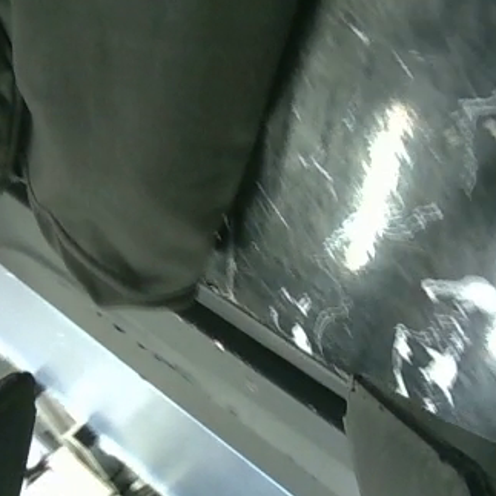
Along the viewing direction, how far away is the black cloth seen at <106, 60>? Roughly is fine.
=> 14 centimetres
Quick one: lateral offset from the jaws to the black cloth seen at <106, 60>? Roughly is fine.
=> left by 2 centimetres
